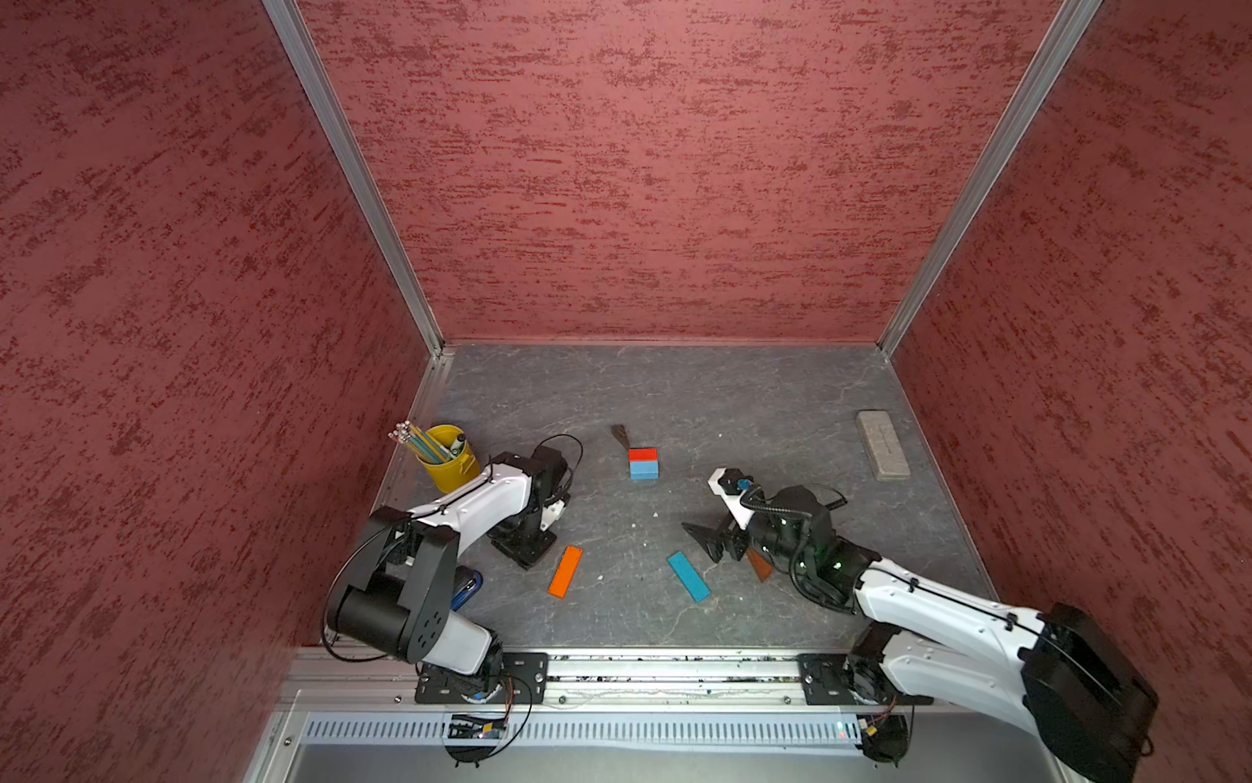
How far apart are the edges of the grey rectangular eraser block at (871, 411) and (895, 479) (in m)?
0.161
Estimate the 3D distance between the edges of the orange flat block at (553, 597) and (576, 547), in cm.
9.2
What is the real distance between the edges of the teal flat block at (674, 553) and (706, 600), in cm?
9.5
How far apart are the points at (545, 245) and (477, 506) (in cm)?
66.3
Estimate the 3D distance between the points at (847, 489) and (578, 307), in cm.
73.8
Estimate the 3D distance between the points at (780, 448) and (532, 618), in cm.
60.4
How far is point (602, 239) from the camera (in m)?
1.014
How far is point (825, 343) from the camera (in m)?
1.266
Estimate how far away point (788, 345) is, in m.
1.264
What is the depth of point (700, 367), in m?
1.189
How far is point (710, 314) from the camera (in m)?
1.182
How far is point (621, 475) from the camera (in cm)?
99.3
